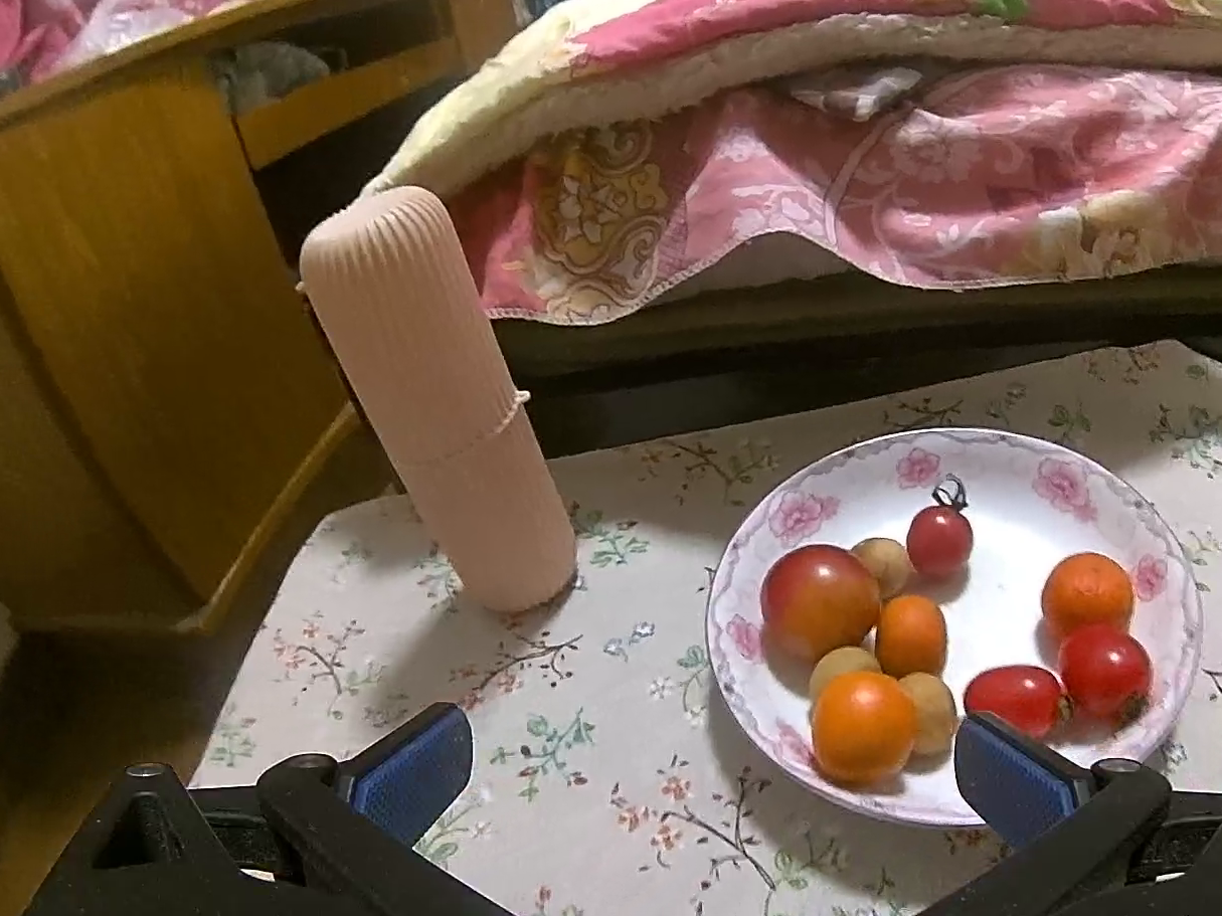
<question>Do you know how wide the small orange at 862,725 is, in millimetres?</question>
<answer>~32 millimetres</answer>
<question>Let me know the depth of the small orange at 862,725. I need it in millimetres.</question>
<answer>~213 millimetres</answer>
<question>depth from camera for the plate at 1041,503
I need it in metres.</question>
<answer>~0.298 metres</answer>
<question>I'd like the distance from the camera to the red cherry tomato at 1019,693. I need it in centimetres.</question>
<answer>~22.6 centimetres</answer>
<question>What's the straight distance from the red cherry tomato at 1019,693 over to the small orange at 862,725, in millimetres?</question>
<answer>~57 millimetres</answer>
